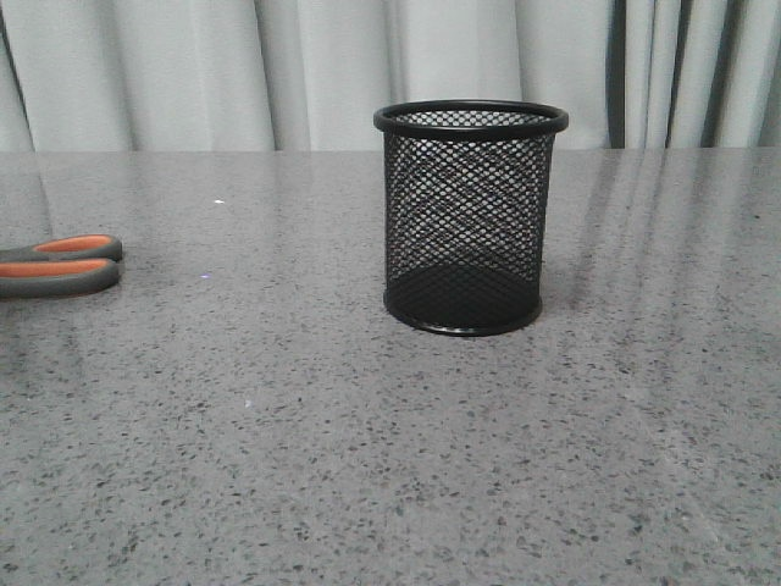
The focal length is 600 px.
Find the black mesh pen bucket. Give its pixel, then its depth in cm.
(467, 227), 25.9 cm
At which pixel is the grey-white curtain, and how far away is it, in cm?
(101, 75), 64.0 cm
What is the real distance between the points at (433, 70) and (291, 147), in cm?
19.1
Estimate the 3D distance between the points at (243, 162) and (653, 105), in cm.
46.2
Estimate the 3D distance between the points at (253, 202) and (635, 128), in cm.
44.0
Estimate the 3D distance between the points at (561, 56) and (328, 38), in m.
0.261
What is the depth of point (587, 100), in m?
0.686
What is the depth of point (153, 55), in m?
0.677
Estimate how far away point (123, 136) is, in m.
0.670
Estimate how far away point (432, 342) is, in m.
0.280
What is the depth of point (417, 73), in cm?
65.5
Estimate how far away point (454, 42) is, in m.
0.629
